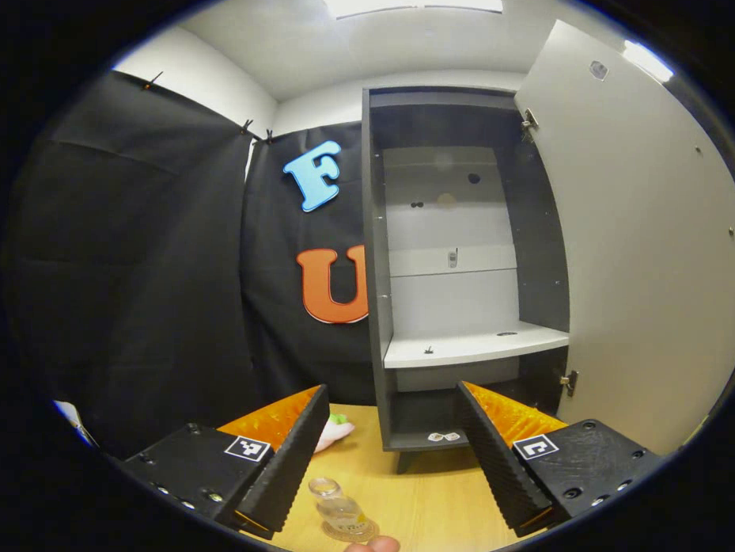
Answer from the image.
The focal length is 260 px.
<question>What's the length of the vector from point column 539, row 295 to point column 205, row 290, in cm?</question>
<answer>100.7</answer>
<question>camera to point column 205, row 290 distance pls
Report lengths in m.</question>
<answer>0.766</answer>
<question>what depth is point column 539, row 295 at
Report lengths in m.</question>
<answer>0.473</answer>
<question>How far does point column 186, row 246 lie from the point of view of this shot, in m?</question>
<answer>0.708</answer>
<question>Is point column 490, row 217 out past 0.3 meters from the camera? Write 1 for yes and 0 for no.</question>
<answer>1</answer>
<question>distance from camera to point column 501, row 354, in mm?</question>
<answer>347</answer>
